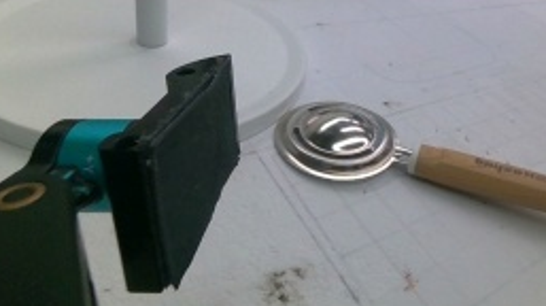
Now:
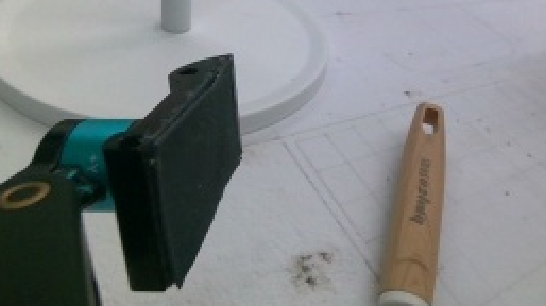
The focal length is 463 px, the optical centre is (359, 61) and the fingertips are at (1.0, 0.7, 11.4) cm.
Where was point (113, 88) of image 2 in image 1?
[85, 105]
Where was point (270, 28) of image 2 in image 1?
[249, 41]
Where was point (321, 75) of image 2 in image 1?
[299, 87]
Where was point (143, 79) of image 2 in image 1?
[116, 96]
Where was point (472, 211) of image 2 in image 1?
[449, 221]
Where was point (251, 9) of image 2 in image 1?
[230, 22]
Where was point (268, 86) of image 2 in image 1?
[245, 99]
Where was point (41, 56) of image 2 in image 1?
[11, 74]
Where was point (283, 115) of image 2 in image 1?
[260, 129]
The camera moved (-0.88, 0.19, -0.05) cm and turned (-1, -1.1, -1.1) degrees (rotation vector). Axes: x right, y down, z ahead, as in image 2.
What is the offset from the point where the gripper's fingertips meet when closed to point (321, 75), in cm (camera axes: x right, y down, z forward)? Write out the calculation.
Match in image 1: (299, 87)
Lens distortion: small
Without the rotation = (299, 87) rotated by (1, 1.1, 1.1) degrees = (308, 78)
Shift in x = 308 - 321 = -13 px
Pixels from centre = 308 - 359 = -51 px
Depth = (focal length * move right - pixels from centre * move ahead) / shift = (463 * (-0.88) - (-51) * (-0.05)) / (-13) = (-407.44 - 2.55) / (-13) = -409.99 / (-13) = 31.5 cm
Right of the camera = (x - centre x) * depth / focal length = (321 - 359) * 31.5 / 463 = -2.6 cm
Down from the camera = (y - centre y) * depth / focal length = (75 - 61) * 31.5 / 463 = 1.0 cm
From the fingertips = (right, down, depth) - fingertips = (-2.6, 1.0, 31.5) - (1.0, 0.7, 11.4) = (-3.6, 0.3, 20.1) cm
Between the fingers? no
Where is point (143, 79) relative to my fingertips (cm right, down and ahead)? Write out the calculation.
Match in image 1: (116, 96)
Lens distortion: small
Without the rotation = (116, 96) rotated by (1, 1.1, 1.1) degrees = (127, 83)
Shift in x = 127 - 143 = -16 px
Pixels from centre = 127 - 359 = -232 px
Depth = (focal length * move right - pixels from centre * move ahead) / shift = (463 * (-0.88) - (-232) * (-0.05)) / (-16) = (-407.44 - 11.6) / (-16) = -419.04 / (-16) = 26.2 cm
Right of the camera = (x - centre x) * depth / focal length = (143 - 359) * 26.2 / 463 = -12.2 cm
Down from the camera = (y - centre y) * depth / focal length = (79 - 61) * 26.2 / 463 = 1.0 cm
From the fingertips = (right, down, depth) - fingertips = (-12.2, 1.0, 26.2) - (1.0, 0.7, 11.4) = (-13.2, 0.3, 14.8) cm
Between the fingers? no
